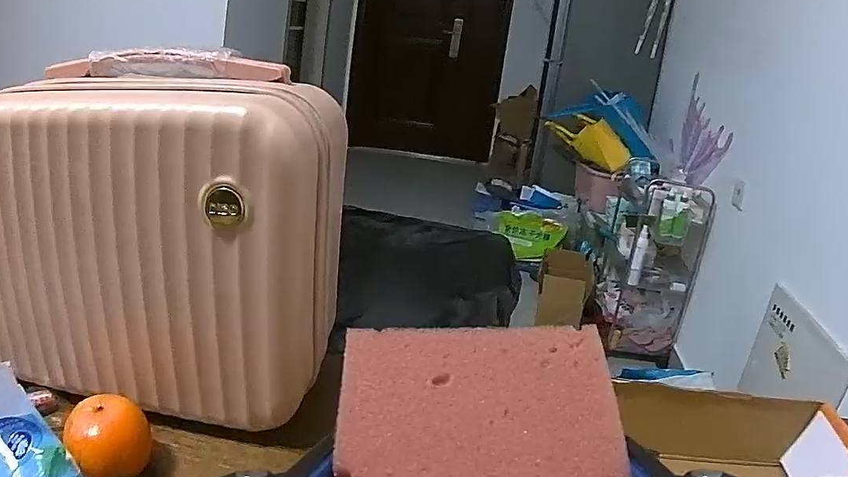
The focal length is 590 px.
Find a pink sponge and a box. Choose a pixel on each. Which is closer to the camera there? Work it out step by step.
Pink sponge: at (482, 467), depth ≈ 12.4 cm
Box: at (565, 279), depth ≈ 209.6 cm
Depths: 12.4 < 209.6
Closer: pink sponge
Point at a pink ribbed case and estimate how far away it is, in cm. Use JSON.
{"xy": [100, 279], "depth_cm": 33.3}
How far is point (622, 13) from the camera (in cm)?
255.9
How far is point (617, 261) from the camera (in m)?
2.126
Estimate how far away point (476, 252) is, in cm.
116.3
